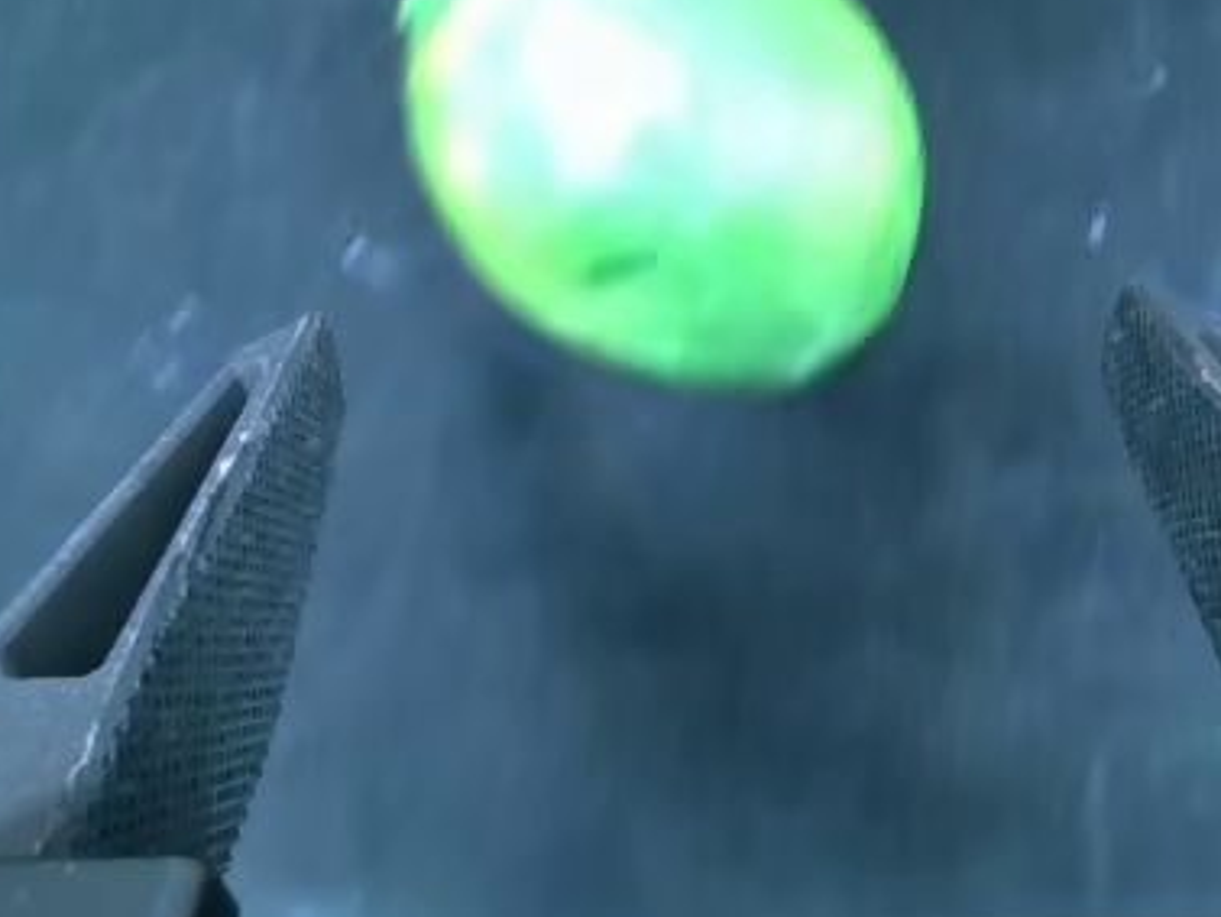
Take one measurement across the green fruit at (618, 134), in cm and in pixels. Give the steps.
Actual size ≈ 6.9 cm
Endpoints: (412, 134), (918, 134)
Size in pixels = 918 - 412 = 506 px
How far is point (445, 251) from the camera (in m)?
0.191
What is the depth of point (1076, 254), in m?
0.202
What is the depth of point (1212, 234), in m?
0.203
